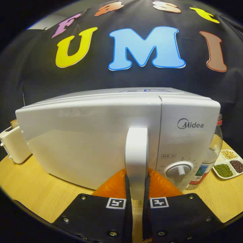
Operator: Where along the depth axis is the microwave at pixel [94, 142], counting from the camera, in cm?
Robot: 13.2 cm.
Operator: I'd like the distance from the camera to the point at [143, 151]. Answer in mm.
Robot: 97 mm.
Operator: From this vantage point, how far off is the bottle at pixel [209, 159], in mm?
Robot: 137 mm.
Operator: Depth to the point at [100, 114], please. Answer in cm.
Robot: 11.5 cm.
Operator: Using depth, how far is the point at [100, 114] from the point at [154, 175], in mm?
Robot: 100 mm.
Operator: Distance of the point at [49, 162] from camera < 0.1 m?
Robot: No.
